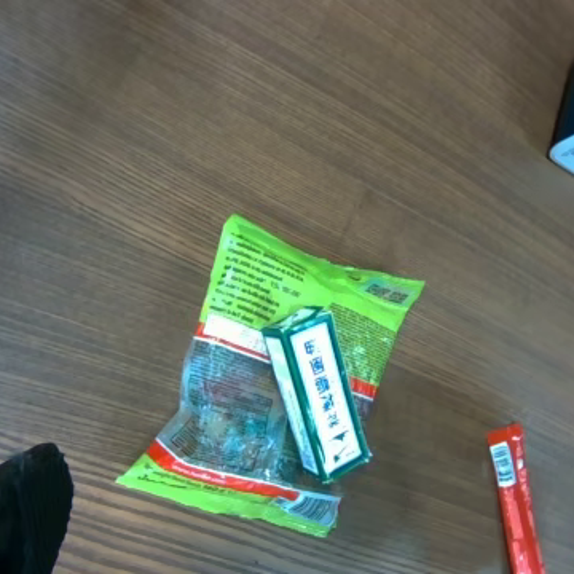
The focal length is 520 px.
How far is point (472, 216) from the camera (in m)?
0.397
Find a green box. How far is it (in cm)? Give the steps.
Location: (302, 342)
Edge pixels: (294, 314), (341, 473)
Size in pixels = √((341 − 294)² + (473 − 314)²) = 166 px
Actual size ≈ 9.6 cm
Depth = focal length × actual size ÷ size in pixels = 520 × 9.6 ÷ 166 = 30.1 cm
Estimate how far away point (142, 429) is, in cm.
29.5
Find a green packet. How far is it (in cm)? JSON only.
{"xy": [220, 464], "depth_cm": 28.2}
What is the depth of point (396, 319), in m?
0.347
